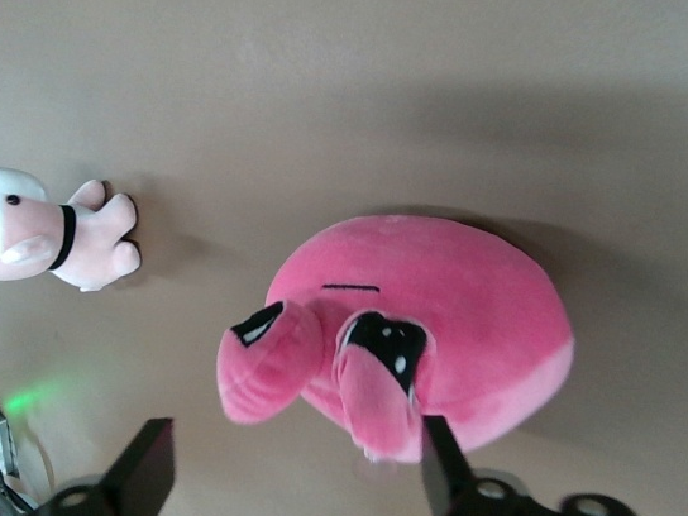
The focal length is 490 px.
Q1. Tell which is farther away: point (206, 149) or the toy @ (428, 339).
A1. point (206, 149)

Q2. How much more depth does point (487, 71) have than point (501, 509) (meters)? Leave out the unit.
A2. 0.206

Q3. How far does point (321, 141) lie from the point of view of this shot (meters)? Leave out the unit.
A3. 0.391

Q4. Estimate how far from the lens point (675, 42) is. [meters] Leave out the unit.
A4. 0.256

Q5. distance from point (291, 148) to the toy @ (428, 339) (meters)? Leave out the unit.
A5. 0.241

